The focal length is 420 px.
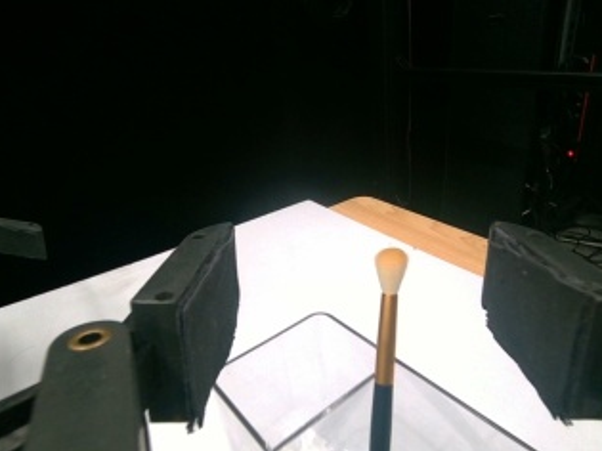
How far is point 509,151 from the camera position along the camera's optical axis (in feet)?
4.659

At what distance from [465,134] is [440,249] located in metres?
1.172

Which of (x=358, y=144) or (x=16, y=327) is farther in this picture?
(x=358, y=144)

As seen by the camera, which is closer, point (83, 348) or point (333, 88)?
point (83, 348)

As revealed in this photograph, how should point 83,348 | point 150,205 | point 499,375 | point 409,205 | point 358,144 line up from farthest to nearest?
point 409,205
point 358,144
point 150,205
point 499,375
point 83,348

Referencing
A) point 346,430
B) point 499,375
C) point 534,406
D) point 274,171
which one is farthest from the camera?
point 274,171

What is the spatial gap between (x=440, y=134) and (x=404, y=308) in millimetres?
1228

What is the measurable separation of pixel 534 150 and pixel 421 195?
0.446m

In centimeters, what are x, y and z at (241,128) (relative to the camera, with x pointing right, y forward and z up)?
(-15.8, 112.9, 26.0)

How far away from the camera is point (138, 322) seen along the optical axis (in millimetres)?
69

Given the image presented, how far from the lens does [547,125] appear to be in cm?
160.1

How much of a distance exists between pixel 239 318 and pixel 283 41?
0.983m

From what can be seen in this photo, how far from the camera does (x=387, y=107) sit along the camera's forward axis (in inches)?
52.85

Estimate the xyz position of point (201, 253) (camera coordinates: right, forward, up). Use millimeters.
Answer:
(-20, 85, -6)

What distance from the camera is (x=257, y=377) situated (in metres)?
0.182

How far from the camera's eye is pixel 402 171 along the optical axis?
1466mm

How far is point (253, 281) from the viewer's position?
1.389ft

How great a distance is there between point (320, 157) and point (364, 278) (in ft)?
3.170

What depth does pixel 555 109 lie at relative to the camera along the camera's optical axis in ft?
5.344

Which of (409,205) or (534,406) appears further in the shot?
(409,205)

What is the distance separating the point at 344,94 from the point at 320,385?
1.252m

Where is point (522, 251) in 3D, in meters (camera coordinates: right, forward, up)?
(0.046, 0.083, -0.005)

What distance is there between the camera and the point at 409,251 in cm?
44.2
